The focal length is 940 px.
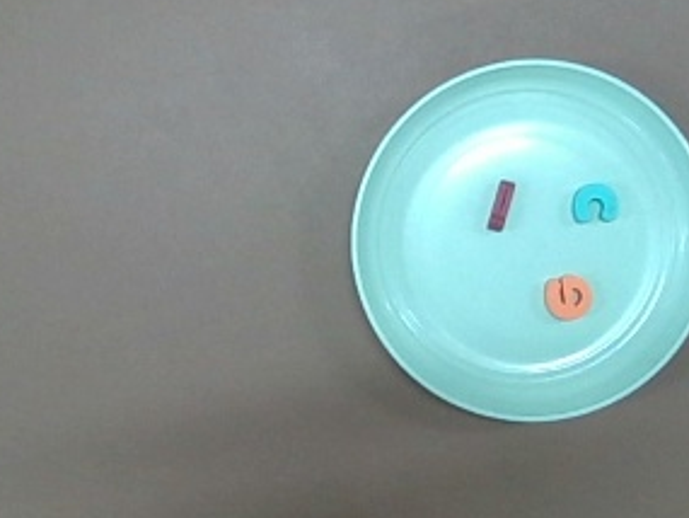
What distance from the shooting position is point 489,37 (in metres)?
0.528

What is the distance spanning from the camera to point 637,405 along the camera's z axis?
21.33 inches

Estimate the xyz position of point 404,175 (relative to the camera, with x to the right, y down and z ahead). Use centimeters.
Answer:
(3.3, -4.6, 51.9)

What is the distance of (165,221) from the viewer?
0.536 meters

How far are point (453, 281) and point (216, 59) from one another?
18.4cm

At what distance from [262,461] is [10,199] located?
210mm

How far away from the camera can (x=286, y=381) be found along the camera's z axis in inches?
21.32

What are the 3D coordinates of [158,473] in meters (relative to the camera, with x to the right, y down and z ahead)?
(-0.109, 0.125, 0.545)

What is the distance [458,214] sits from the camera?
0.527 m

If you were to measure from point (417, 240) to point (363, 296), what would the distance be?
0.045 meters

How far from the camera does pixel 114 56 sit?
20.85 inches

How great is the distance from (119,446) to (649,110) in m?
0.352

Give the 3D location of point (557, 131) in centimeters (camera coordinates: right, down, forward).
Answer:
(11.8, -7.0, 52.1)

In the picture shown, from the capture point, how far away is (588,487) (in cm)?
54.5

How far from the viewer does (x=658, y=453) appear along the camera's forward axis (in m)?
0.543

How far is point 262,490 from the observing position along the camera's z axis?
546 mm

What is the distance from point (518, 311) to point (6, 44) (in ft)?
1.080

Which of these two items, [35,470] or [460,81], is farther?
[35,470]

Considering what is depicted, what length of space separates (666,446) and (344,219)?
8.90 inches

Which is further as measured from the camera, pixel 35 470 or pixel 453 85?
pixel 35 470
